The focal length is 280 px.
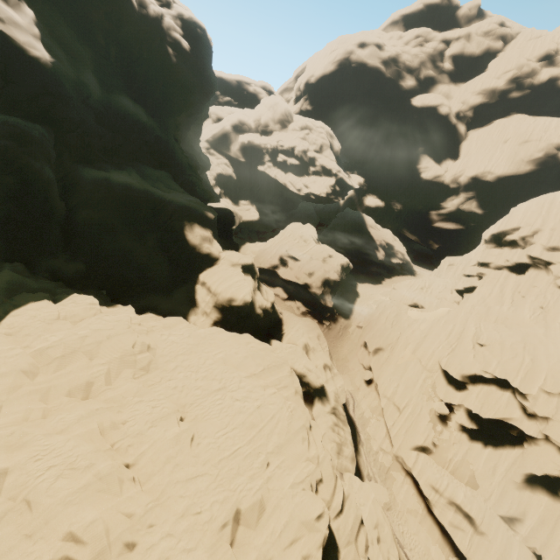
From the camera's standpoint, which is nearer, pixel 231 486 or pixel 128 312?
pixel 231 486

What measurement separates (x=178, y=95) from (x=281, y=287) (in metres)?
30.7

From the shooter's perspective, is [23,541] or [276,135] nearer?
[23,541]

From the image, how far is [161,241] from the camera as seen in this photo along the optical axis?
2980cm

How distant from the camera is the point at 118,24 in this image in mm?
32594

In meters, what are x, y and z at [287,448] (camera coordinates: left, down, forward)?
(-0.45, 10.11, 16.81)

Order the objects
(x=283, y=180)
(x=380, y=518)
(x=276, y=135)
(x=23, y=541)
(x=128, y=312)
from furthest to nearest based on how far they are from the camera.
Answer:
(x=276, y=135) → (x=283, y=180) → (x=380, y=518) → (x=128, y=312) → (x=23, y=541)

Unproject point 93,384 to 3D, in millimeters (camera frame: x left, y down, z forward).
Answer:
(10258, 5742, 15375)

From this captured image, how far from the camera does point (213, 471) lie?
1408 cm

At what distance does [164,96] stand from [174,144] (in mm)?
5559

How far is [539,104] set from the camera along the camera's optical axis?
78875 millimetres

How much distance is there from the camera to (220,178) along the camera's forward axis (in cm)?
6334

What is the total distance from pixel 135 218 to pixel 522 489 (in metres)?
43.0

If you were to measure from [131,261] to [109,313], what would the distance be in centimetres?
905

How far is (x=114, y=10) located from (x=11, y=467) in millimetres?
44157

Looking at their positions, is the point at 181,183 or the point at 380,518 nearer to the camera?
the point at 380,518

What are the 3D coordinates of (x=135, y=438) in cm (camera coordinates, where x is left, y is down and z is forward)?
(714, 783, 1380)

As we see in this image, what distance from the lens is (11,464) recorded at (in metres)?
10.8

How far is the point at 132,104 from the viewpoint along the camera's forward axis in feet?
107

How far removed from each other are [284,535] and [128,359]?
12.7 meters

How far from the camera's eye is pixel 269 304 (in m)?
32.4

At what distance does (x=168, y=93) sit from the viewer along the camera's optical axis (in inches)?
1412

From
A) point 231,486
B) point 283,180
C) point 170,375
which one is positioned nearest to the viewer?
point 231,486
